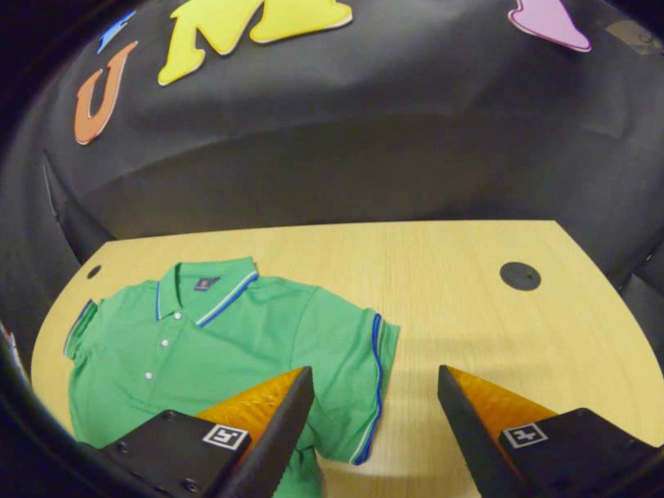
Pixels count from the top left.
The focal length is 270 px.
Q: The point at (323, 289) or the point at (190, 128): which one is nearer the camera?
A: the point at (323, 289)
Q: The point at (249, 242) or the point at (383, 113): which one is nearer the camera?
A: the point at (383, 113)
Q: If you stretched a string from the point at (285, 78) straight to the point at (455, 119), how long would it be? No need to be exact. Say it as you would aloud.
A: twenty-four centimetres
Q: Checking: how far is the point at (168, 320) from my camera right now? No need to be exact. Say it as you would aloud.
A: twenty-eight centimetres
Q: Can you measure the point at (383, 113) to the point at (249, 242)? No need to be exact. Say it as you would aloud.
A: thirty centimetres
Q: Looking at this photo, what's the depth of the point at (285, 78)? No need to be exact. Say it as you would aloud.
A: twenty-eight centimetres
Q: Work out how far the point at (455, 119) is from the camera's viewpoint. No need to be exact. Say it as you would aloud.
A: twenty-eight centimetres
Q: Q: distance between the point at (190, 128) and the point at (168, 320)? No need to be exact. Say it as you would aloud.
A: thirty-three centimetres
